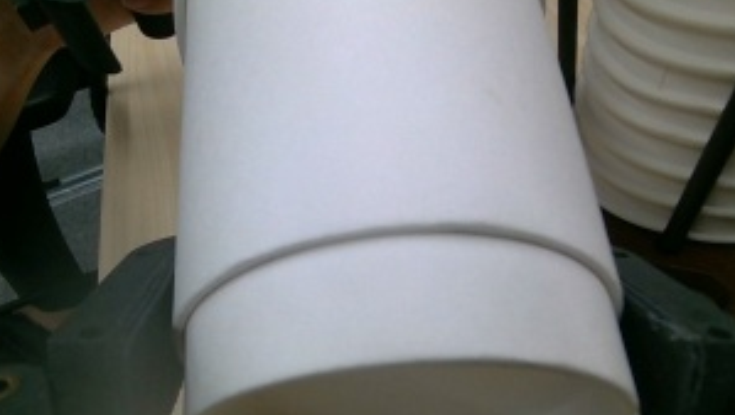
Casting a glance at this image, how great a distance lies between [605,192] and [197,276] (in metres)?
0.17

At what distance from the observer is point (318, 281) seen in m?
0.05

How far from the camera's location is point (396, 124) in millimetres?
58

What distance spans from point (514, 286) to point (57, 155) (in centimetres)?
164.5

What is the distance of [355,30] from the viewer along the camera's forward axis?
6.4 centimetres

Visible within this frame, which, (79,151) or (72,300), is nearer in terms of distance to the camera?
(72,300)

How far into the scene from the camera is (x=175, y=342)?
65mm

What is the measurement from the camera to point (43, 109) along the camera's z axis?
33.7 cm

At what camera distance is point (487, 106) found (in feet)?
0.20

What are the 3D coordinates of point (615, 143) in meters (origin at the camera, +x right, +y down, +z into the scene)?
(0.081, -0.021, 0.182)

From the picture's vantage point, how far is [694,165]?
0.547 feet

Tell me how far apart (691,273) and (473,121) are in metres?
0.16

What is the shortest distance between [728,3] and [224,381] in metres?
0.14

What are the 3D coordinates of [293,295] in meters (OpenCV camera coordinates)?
(-0.007, 0.009, 0.051)

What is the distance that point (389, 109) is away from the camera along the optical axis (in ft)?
0.19

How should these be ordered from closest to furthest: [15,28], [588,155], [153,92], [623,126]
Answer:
[623,126], [588,155], [15,28], [153,92]

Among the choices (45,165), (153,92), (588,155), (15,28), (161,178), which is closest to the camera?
(588,155)

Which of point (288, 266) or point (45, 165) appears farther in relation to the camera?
point (45, 165)

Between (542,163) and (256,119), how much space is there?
0.03 meters

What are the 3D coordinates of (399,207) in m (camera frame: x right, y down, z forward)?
(0.003, 0.000, 0.053)

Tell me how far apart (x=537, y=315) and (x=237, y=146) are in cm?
3.7

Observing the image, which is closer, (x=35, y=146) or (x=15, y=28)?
(x=15, y=28)

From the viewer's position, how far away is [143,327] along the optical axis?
61 millimetres
